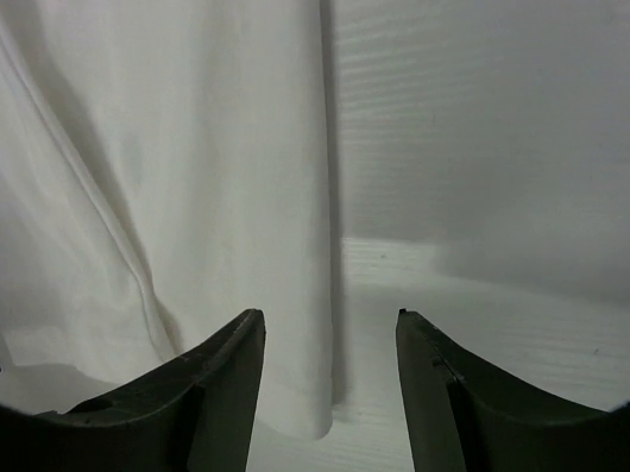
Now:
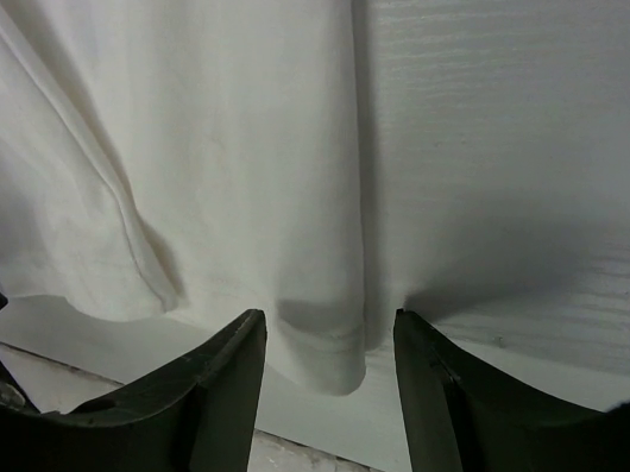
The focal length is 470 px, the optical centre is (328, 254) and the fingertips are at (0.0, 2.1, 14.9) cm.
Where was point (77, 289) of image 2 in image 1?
[90, 357]
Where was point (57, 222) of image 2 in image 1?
[82, 302]
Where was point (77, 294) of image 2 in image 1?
[92, 364]
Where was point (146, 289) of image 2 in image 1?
[155, 357]
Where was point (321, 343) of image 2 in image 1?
[297, 393]
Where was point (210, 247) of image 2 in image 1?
[213, 324]
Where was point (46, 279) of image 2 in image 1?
[60, 350]
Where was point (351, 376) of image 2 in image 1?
[321, 422]
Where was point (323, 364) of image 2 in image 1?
[298, 410]
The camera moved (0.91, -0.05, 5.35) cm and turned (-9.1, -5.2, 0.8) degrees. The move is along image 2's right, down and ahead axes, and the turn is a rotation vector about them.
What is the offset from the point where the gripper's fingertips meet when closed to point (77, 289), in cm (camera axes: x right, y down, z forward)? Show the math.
In image 1: (90, 357)
Lens distortion: small
Without the rotation = (90, 357) rotated by (9.1, 5.2, -0.8) degrees = (147, 281)
Shift in x = 147 - 77 = 70 px
Pixels from centre = 147 - 328 = -181 px
Depth = (focal length * move right - pixels from centre * move ahead) / shift = (470 * 0.91 - (-181) * 5.35) / 70 = (427.7 - (-968.35)) / 70 = 1396.05 / 70 = 19.9 cm
Right of the camera = (x - centre x) * depth / focal length = (77 - 328) * 19.9 / 470 = -10.6 cm
Down from the camera = (y - centre y) * depth / focal length = (289 - 254) * 19.9 / 470 = 1.5 cm
From the fingertips = (right, down, depth) - fingertips = (-10.6, 1.5, 19.9) - (0.0, 2.1, 14.9) = (-10.6, -0.6, 5.0) cm
Between the fingers? no
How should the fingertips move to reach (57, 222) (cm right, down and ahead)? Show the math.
In image 1: (82, 302)
Lens distortion: small
Without the rotation = (82, 302) rotated by (9.1, 5.2, -0.8) degrees = (135, 230)
Shift in x = 135 - 57 = 78 px
Pixels from centre = 135 - 328 = -193 px
Depth = (focal length * move right - pixels from centre * move ahead) / shift = (470 * 0.91 - (-193) * 5.35) / 78 = (427.7 - (-1032.55)) / 78 = 1460.25 / 78 = 18.7 cm
Right of the camera = (x - centre x) * depth / focal length = (57 - 328) * 18.7 / 470 = -10.8 cm
Down from the camera = (y - centre y) * depth / focal length = (222 - 254) * 18.7 / 470 = -1.3 cm
From the fingertips = (right, down, depth) - fingertips = (-10.8, -1.3, 18.7) - (0.0, 2.1, 14.9) = (-10.8, -3.4, 3.8) cm
Between the fingers? no
